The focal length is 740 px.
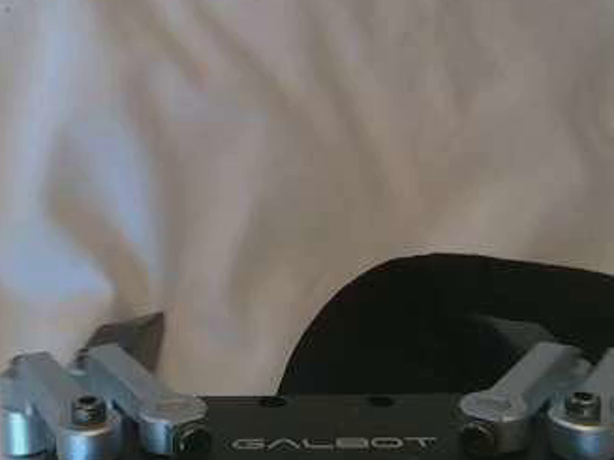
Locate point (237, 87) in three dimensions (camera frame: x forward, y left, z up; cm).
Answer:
(27.3, 2.6, 5.4)

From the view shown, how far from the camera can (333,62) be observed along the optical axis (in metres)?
0.300

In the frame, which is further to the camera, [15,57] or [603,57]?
[603,57]

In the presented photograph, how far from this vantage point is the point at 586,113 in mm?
357

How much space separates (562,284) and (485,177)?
52 mm

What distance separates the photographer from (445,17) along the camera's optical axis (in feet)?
1.150

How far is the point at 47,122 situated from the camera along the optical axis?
0.749 feet

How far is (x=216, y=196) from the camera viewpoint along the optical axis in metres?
0.247

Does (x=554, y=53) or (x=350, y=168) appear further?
(x=554, y=53)

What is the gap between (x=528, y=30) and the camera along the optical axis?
1.247ft

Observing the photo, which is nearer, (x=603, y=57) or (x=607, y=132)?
(x=607, y=132)

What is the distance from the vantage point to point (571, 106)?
1.161 feet

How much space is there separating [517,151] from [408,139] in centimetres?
5.2

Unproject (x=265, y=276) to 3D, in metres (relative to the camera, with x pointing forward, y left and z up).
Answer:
(0.244, 0.014, -0.015)

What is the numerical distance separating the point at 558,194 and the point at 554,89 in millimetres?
70

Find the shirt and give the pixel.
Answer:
(607,323)

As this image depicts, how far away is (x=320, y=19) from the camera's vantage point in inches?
12.15
